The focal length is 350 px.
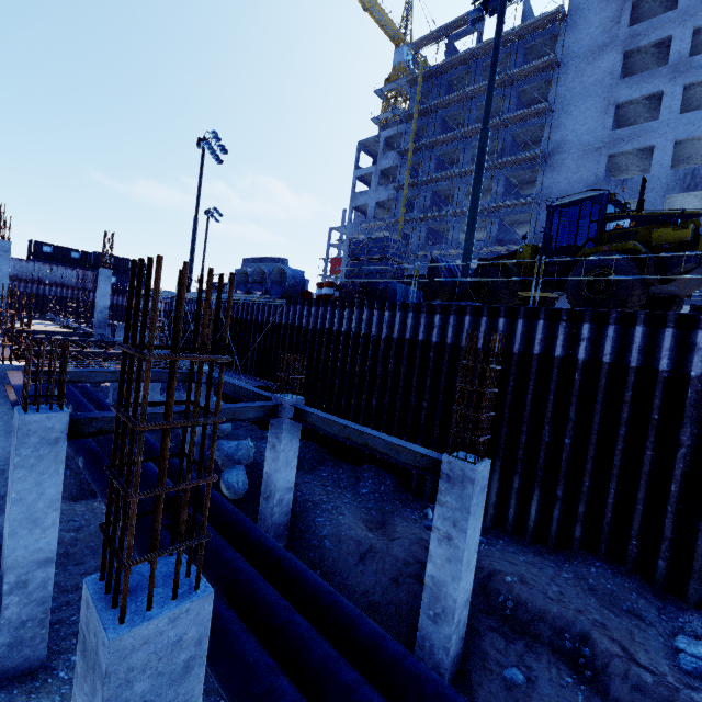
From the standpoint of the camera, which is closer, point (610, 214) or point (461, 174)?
point (610, 214)

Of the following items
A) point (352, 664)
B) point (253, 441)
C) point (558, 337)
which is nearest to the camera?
point (352, 664)

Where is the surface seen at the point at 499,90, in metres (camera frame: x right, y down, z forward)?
(14.58, -25.56, 34.44)

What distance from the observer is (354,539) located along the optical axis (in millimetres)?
9219

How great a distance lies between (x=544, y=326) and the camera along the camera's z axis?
360 inches

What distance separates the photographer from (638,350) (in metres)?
7.81

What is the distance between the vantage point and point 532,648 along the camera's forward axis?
6.38 meters

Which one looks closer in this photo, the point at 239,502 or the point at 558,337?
the point at 558,337

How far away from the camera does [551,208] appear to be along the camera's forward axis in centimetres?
1243

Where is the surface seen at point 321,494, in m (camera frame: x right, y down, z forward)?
(-0.95, 4.68, 11.47)

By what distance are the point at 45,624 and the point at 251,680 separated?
3968 millimetres

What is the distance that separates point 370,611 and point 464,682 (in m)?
2.20

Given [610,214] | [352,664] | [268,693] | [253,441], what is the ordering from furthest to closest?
[253,441], [610,214], [352,664], [268,693]

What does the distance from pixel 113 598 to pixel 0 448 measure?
10.0 m

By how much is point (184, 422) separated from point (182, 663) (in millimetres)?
1591

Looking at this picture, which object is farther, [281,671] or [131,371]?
[281,671]

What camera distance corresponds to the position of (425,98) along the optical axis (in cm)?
3997

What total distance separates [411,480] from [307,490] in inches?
136

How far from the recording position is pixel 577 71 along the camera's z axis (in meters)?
30.0

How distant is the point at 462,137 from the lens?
36250 millimetres

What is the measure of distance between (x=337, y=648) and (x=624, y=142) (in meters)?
37.4

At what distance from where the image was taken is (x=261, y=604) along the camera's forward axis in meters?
5.91

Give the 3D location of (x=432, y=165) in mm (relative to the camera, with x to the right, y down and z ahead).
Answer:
(9087, -20674, 39031)
